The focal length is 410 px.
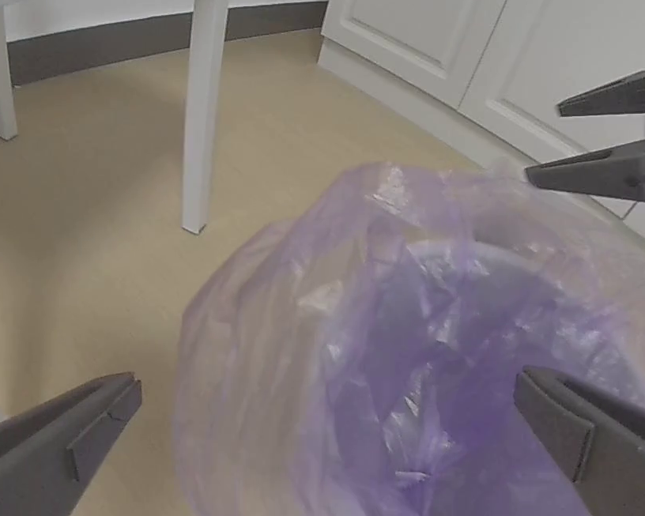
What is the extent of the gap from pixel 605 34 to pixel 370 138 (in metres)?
0.488

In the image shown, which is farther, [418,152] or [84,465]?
[418,152]

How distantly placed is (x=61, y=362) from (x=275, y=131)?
1.756 feet

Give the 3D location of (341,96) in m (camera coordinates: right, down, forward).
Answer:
(0.044, -0.374, 0.902)

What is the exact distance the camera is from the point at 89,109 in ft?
2.116

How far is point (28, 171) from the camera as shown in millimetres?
517

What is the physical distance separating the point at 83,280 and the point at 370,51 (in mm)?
760

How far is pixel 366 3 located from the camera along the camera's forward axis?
2.629 ft

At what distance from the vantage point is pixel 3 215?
0.461 metres

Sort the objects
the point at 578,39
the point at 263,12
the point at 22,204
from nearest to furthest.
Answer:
1. the point at 22,204
2. the point at 578,39
3. the point at 263,12

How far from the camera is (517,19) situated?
62.4 centimetres

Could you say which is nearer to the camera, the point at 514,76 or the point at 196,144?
the point at 196,144

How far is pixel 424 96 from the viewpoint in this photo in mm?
843

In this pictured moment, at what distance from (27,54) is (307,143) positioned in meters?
0.574

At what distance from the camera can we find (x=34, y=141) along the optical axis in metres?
0.558

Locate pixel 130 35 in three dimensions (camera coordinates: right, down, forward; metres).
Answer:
(-0.420, -0.466, 0.745)

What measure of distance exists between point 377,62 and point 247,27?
0.390m

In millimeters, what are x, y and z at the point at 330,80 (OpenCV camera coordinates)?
(21, -432, 943)

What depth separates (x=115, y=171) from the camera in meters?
0.569

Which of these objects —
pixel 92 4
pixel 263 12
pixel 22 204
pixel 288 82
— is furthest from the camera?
pixel 263 12

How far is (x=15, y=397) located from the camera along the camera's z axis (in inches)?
13.47

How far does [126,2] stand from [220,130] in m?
0.366
